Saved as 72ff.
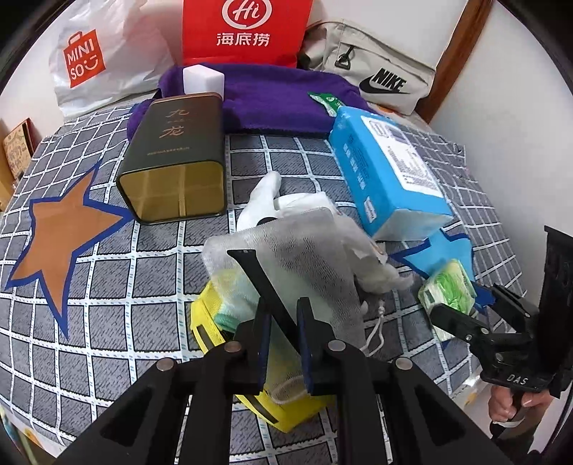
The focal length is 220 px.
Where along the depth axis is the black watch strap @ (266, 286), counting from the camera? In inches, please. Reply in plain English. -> The z-distance from the camera to the black watch strap @ (266, 286) is 4.2 inches.
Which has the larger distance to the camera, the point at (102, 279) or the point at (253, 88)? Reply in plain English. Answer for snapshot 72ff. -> Checking the point at (102, 279) against the point at (253, 88), the farther from the camera turns out to be the point at (253, 88).
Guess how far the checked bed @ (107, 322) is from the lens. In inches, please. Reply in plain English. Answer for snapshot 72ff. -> The camera sees the checked bed @ (107, 322) at a depth of 4.6 inches.
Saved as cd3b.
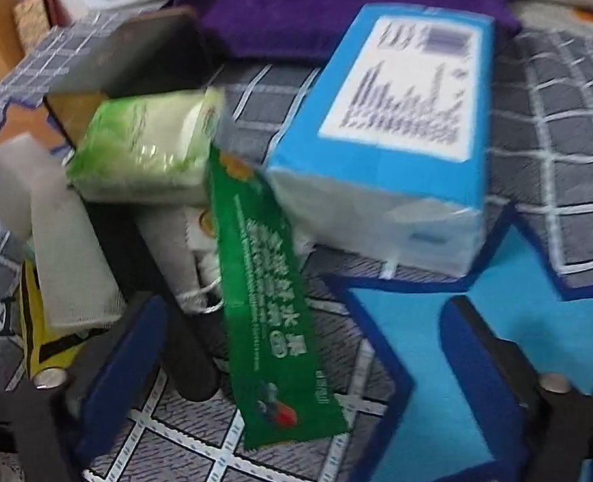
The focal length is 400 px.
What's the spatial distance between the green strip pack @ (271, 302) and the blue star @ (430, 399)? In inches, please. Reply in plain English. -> Straight-line distance, the green strip pack @ (271, 302) to the blue star @ (430, 399): 3.0 inches.
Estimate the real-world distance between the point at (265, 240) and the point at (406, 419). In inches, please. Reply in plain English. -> The segment joining the point at (265, 240) and the point at (406, 419) has a length of 3.7 inches.
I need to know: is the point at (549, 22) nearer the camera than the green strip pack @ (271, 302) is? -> no
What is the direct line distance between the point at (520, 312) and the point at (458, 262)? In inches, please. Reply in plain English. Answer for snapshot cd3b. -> In the real scene, the point at (520, 312) and the point at (458, 262) are separated by 1.5 inches, point to point.
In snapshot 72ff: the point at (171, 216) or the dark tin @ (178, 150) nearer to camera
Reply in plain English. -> Of the point at (171, 216) and the dark tin @ (178, 150), nearest the camera position is the dark tin @ (178, 150).
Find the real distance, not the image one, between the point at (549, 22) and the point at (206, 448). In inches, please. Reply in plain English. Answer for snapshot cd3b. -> distance from the point at (549, 22) to the point at (206, 448) is roughly 17.5 inches
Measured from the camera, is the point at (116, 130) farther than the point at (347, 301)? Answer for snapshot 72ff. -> yes
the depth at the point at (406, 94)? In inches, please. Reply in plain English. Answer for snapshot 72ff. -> The distance from the camera to the point at (406, 94) comes out to 14.3 inches.
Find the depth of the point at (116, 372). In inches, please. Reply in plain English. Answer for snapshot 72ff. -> The point at (116, 372) is at a depth of 4.0 inches.
